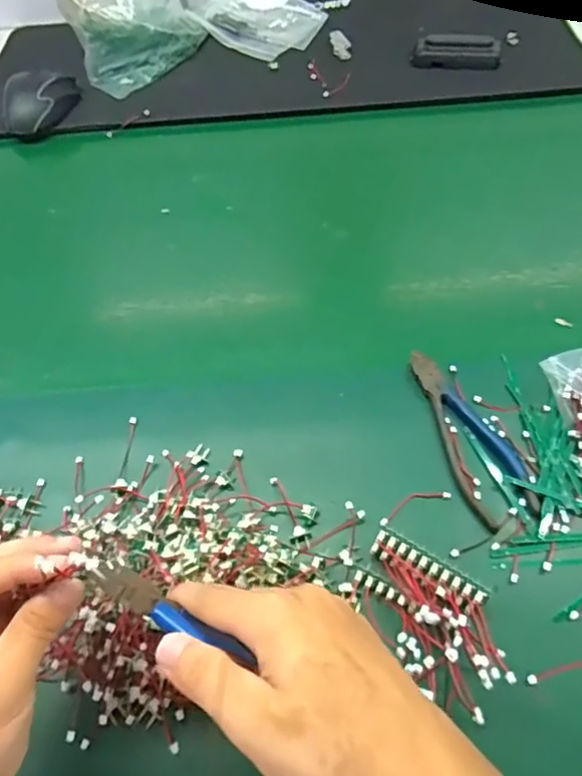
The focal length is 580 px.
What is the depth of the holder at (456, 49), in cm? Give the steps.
Edges: (413, 50), (501, 52)
Physical size across the view ≈ 11.0 cm
Apparent size = sqrt((501 - 413)^2 + (52 - 50)^2) = 88 px
Depth = focal length * physical size / apparent size = 580 * 11.0 / 88 = 72.5 cm
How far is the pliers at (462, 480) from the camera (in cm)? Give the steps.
Edges: (417, 351), (491, 533)
Physical size across the view ≈ 14.4 cm
Apparent size = sqrt((491 - 417)^2 + (533 - 351)^2) = 196 px
Depth = focal length * physical size / apparent size = 580 * 14.4 / 196 = 42.6 cm
